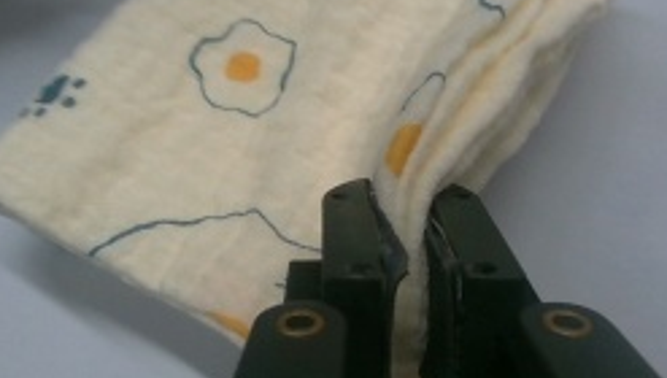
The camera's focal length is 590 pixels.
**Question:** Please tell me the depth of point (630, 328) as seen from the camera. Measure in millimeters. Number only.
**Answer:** 127

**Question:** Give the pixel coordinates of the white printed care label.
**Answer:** not found

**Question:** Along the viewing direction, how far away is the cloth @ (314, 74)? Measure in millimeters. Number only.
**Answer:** 154

